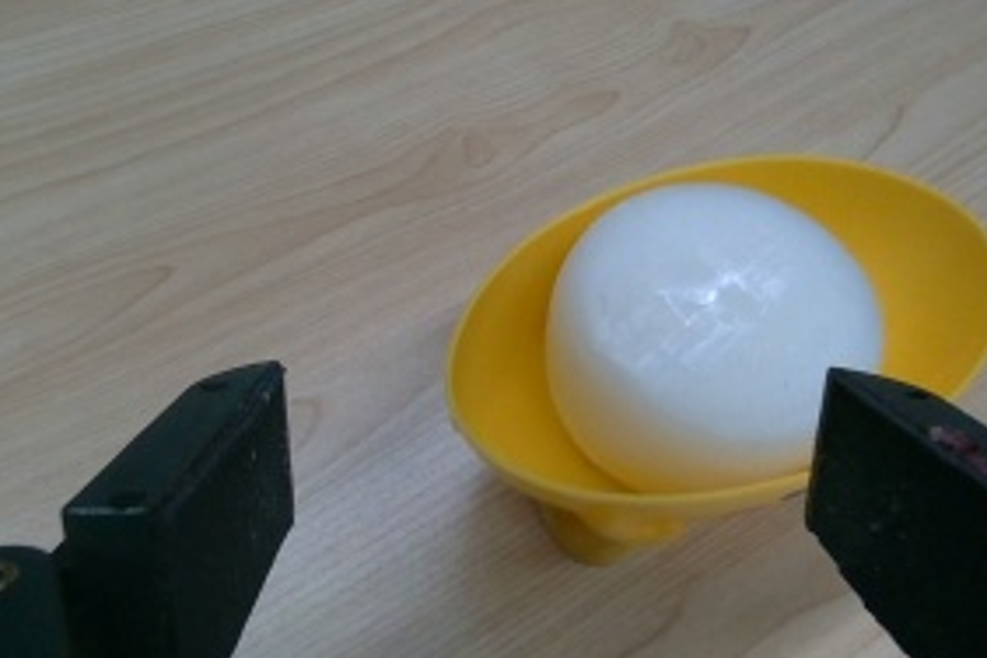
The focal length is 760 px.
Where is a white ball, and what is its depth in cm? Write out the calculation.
Location: (715, 302)
Opposite edges: (547, 337), (880, 337)
Span in pixels = 880 - 547 = 333 px
Actual span ≈ 6.3 cm
Depth = focal length × actual span / span in pixels = 760 × 6.3 / 333 = 14.4 cm
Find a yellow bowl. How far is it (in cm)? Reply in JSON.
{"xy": [922, 246], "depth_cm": 17.4}
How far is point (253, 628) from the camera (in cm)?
17.3
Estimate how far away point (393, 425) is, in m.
0.201
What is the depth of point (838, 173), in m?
0.177
